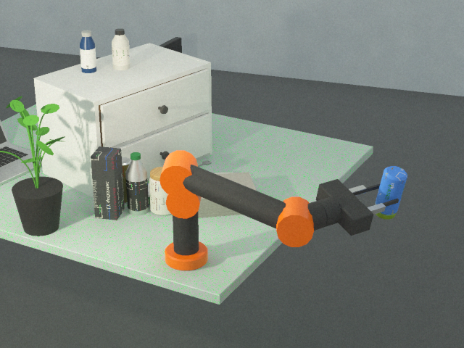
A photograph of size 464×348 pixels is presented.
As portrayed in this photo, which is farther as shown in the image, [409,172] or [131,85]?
[409,172]

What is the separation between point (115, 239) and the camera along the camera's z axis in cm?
274.4

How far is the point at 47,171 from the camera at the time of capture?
3117 mm

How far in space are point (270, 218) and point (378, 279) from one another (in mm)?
1864

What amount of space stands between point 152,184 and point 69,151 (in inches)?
12.93

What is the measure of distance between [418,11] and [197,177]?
3814mm

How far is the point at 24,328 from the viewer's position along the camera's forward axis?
12.446 ft

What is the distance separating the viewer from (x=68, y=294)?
4014 mm

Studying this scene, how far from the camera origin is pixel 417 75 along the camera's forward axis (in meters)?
6.10

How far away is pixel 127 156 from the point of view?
2.97 metres

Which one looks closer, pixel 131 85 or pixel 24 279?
pixel 131 85

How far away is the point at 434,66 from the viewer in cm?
604.2

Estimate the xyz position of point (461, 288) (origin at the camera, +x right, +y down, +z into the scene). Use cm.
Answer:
(95.8, 48.0, 404.8)

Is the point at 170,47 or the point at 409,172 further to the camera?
the point at 170,47

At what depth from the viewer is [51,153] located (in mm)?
2638

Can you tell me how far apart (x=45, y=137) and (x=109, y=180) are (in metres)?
0.38

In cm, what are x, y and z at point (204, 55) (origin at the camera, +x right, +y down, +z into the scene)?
(-18.7, -79.5, 650.5)

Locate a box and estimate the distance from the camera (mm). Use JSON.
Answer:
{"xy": [107, 183], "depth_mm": 2799}
